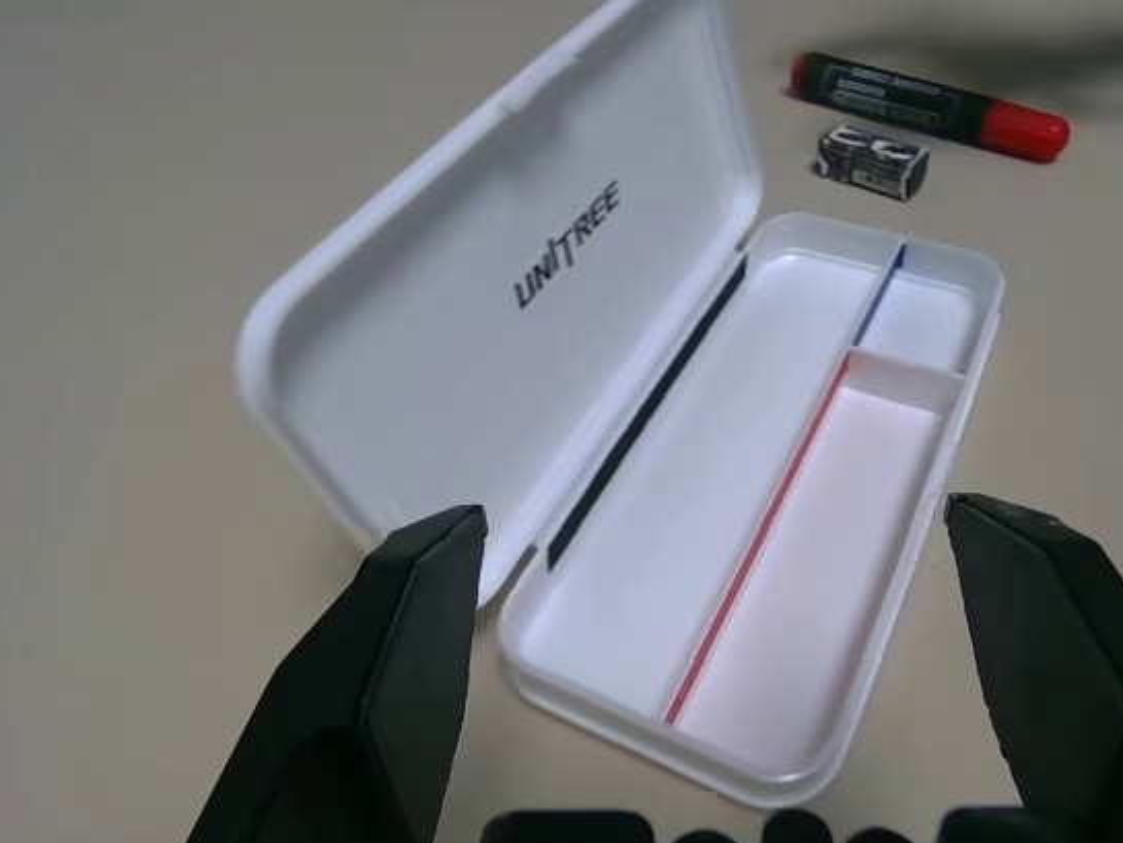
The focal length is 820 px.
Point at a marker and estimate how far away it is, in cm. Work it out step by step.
Location: (969, 118)
Edge pixels: (792, 73), (1066, 142)
Size in the image = √((1066 − 792)² + (142 − 73)²) = 283 px
Actual size ≈ 12.5 cm
Depth = focal length × actual size / size in the image = 820 × 12.5 / 283 = 36.2 cm
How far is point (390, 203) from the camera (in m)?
0.166
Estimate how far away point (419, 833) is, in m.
0.088
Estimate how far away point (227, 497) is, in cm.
23.4
